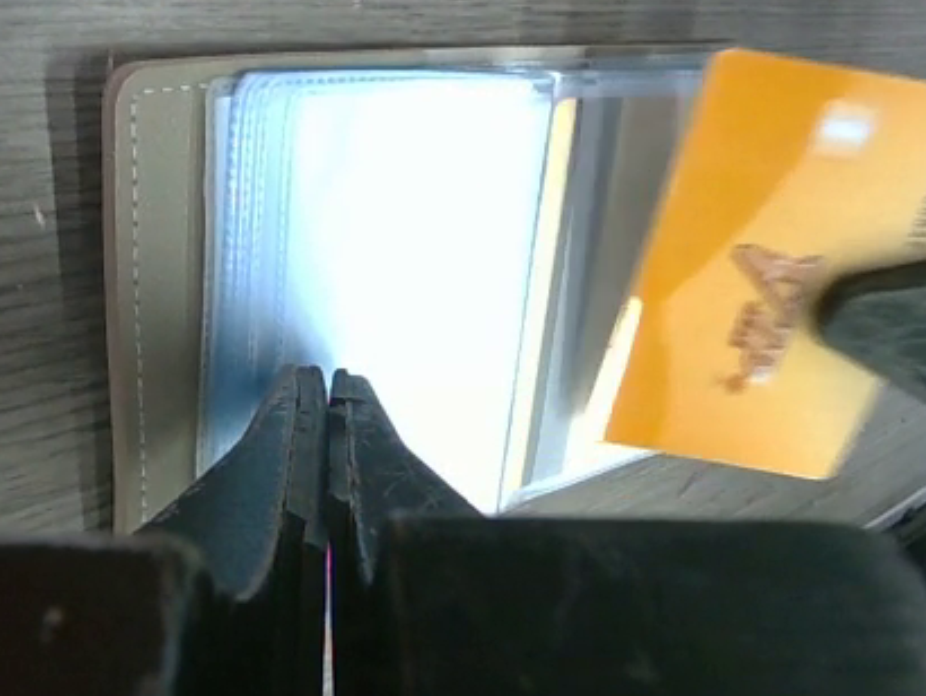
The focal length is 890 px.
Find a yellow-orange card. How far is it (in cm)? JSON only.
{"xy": [816, 170], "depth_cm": 15.8}
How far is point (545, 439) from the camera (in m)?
0.193
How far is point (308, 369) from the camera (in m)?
0.145
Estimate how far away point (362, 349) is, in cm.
15.7
